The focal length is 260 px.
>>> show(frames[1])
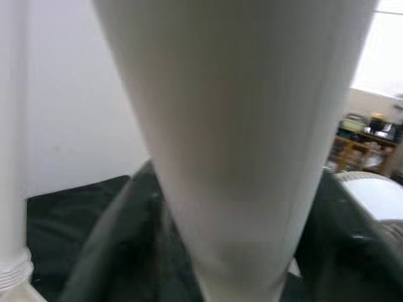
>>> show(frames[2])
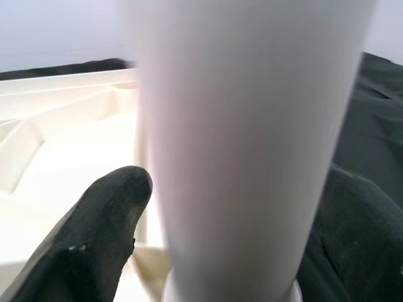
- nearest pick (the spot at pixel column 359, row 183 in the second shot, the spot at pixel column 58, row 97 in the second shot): The spot at pixel column 359, row 183 in the second shot
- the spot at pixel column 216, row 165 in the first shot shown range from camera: 6 cm
